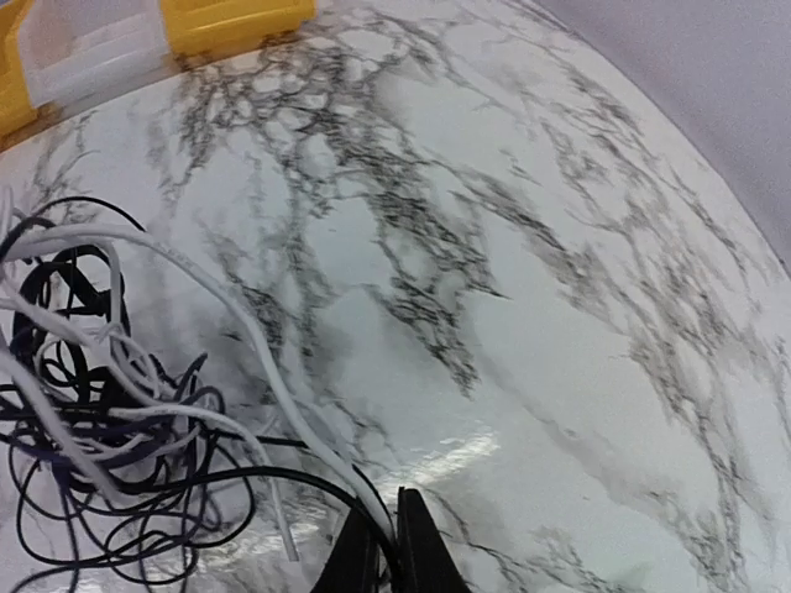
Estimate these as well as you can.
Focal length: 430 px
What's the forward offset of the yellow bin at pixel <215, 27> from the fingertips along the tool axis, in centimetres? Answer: 26.6
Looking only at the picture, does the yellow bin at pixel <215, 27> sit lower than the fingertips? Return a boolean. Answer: false
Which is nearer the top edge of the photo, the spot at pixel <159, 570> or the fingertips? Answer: the fingertips
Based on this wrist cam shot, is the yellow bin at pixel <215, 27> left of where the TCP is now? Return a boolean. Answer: true
